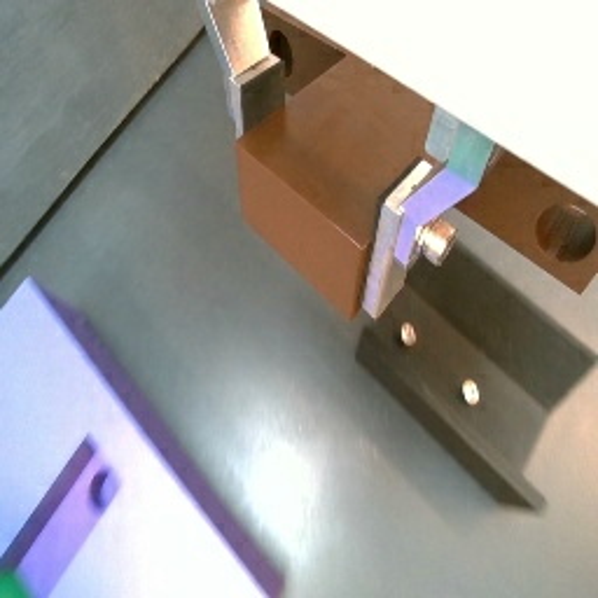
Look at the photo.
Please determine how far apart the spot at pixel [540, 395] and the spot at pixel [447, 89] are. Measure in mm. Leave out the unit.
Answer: 235
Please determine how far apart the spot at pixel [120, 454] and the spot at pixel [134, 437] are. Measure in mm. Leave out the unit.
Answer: 10
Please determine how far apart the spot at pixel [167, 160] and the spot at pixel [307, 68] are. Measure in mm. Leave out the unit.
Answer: 179
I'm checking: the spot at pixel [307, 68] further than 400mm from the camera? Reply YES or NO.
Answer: NO
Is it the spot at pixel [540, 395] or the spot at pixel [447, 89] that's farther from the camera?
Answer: spot at pixel [540, 395]
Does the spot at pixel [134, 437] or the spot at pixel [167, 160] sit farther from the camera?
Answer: spot at pixel [167, 160]
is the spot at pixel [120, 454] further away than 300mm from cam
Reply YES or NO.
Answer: NO
